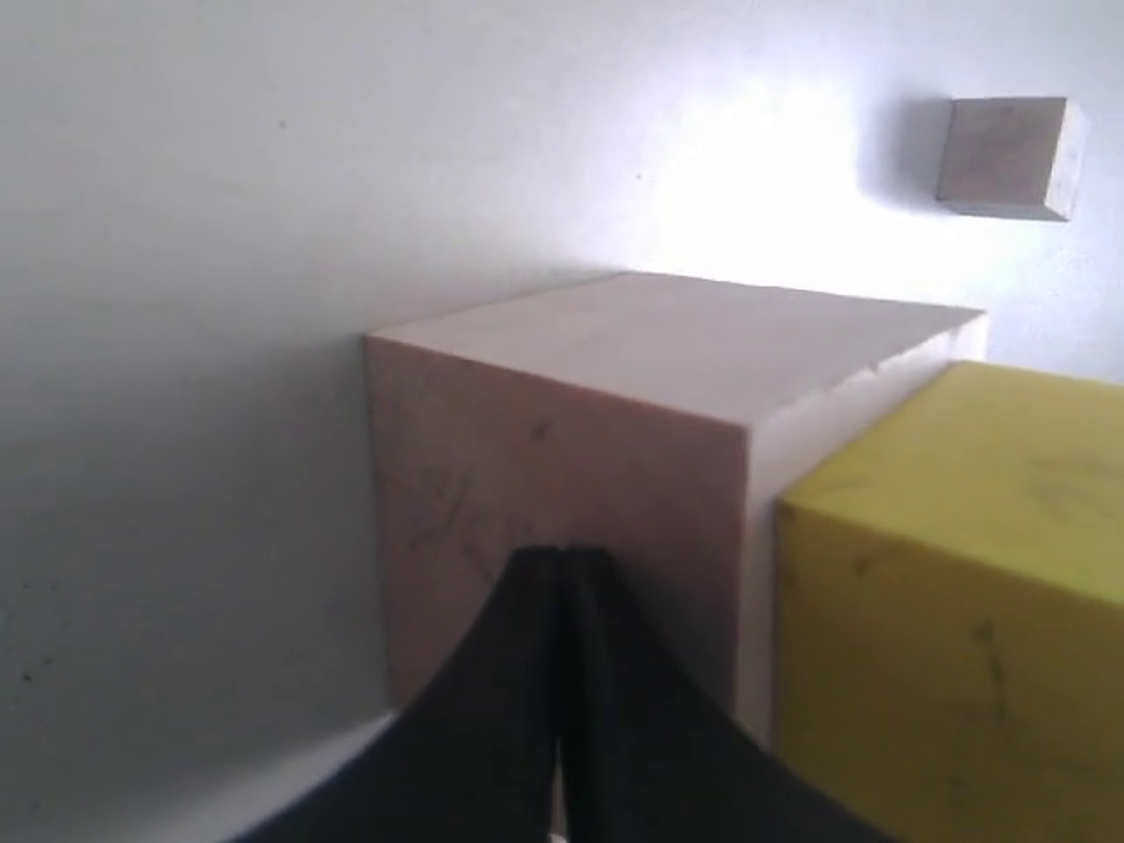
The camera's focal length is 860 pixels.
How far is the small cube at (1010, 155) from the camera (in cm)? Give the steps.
Real size ≈ 5.3 cm
Edge pixels: (945, 150), (1082, 161)
Size in the image = sqrt((1082 - 945)^2 + (161 - 150)^2) = 137 px
Depth = focal length * real size / size in the image = 860 * 5.3 / 137 = 33.3 cm
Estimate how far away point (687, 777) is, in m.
0.067
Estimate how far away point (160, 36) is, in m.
0.121
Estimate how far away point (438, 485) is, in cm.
14.5
